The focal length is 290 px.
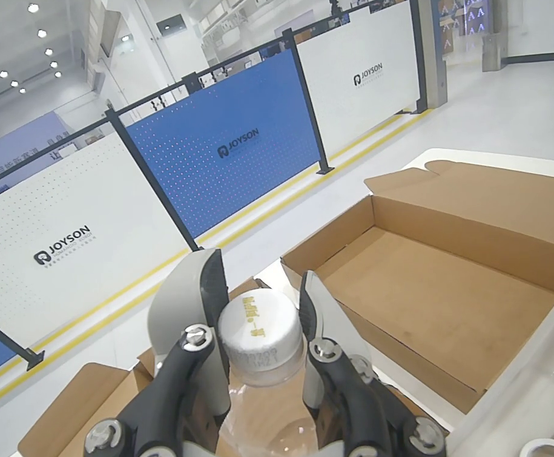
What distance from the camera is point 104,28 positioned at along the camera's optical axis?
380.1cm

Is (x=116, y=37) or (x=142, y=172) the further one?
(x=116, y=37)

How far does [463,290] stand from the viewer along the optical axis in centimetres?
38.6

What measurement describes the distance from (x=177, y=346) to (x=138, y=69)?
13.896 feet

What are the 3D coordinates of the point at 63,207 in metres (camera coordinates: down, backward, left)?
(-0.153, -1.883, 1.429)

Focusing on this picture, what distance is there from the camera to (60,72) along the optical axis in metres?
3.782

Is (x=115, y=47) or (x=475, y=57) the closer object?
(x=115, y=47)

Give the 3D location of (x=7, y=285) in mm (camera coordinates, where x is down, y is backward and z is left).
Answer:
(364, -1781, 1836)

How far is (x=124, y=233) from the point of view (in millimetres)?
2139

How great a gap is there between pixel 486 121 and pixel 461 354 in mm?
2944

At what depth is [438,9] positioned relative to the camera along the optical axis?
305.8 cm

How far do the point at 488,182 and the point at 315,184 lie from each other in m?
2.181

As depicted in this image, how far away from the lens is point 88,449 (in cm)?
5.8

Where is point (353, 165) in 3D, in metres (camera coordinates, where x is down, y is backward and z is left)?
(-0.558, -2.757, -0.692)

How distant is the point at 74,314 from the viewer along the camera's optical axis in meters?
2.071

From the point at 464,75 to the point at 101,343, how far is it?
190.74 inches

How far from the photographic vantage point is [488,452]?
0.753 feet

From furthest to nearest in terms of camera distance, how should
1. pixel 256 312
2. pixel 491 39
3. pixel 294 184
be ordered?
1. pixel 491 39
2. pixel 294 184
3. pixel 256 312

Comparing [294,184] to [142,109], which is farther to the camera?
[294,184]

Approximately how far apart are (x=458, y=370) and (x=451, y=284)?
0.133 meters

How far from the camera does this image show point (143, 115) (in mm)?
2118

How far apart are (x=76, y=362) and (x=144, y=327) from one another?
0.536 metres

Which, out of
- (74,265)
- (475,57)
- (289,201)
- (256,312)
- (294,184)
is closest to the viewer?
(256,312)
